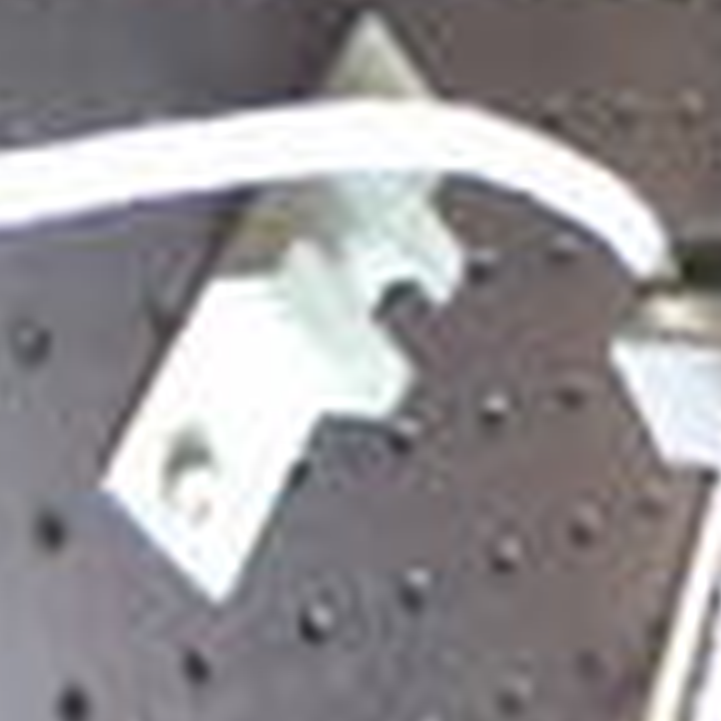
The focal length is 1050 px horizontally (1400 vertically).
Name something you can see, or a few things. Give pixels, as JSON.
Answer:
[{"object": "cable", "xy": [165, 185]}]

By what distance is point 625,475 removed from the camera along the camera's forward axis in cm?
25.5

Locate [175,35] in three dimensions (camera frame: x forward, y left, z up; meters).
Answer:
(0.193, 0.035, 0.046)

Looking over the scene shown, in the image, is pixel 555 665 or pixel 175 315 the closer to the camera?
pixel 175 315

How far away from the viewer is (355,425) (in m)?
0.21

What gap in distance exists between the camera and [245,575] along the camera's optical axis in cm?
20.0

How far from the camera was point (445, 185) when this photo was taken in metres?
0.23

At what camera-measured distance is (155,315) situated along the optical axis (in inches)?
7.68

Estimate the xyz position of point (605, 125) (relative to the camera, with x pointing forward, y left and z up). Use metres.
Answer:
(0.251, -0.060, 0.044)

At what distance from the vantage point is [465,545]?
228mm

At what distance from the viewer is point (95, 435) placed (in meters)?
0.18

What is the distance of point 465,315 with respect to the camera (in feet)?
0.75

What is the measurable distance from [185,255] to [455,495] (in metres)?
0.07

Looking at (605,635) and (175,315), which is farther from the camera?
(605,635)

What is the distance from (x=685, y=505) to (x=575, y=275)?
59mm

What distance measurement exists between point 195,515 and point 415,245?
0.177 ft

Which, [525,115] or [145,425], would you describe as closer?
[145,425]

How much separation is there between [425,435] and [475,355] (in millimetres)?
19
